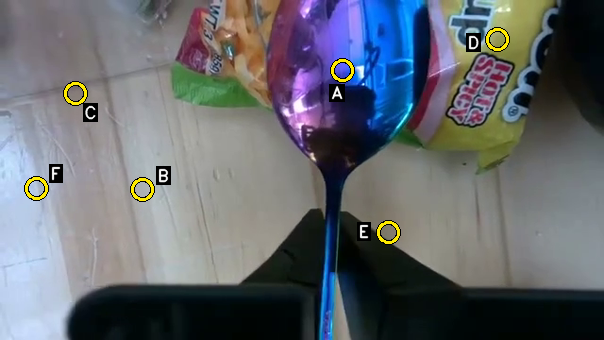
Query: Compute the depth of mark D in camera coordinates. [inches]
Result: 3.1 in
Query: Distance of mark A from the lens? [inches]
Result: 2.9 in
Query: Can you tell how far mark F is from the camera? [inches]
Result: 5.2 in
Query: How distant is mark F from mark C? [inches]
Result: 1.8 in
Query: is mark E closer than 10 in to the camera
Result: yes
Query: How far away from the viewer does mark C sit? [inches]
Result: 5.1 in
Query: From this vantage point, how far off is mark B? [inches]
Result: 5.1 in
